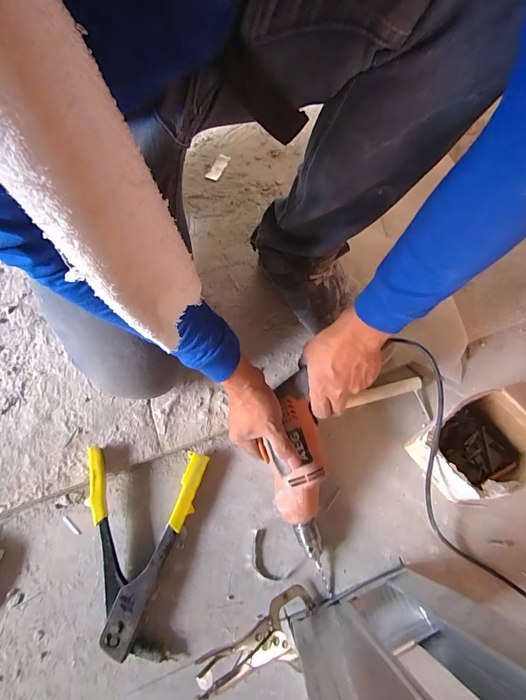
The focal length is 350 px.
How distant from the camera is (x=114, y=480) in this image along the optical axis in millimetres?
506

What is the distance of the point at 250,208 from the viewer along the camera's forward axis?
2.315 ft

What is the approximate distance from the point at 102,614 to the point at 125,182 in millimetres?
512

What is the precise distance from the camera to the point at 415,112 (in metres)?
0.257

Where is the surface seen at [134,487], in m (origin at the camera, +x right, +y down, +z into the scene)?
(-0.187, 0.201, 0.504)

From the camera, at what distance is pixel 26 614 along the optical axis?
440mm

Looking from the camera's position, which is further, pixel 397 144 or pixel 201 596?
pixel 201 596

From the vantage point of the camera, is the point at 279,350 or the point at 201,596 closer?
the point at 201,596

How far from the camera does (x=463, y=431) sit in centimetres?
52.9

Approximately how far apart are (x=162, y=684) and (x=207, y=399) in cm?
35.2

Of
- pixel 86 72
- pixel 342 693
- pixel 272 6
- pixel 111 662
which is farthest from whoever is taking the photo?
pixel 111 662

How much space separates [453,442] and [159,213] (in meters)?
0.518

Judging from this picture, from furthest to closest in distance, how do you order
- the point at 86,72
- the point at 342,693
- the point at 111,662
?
the point at 111,662
the point at 342,693
the point at 86,72

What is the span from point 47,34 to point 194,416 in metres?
0.461

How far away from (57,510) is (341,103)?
594mm

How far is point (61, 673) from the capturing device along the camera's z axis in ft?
1.364

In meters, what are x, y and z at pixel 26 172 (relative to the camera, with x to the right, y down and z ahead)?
(-0.104, -0.078, 0.153)

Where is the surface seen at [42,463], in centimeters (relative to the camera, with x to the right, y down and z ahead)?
(-31.8, 16.4, 49.9)

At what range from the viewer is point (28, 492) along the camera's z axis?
0.484 meters

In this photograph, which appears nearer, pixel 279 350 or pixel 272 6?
pixel 272 6

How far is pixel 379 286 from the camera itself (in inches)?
14.09

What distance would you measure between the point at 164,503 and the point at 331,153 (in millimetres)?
486

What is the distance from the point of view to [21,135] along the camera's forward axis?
14.1 centimetres
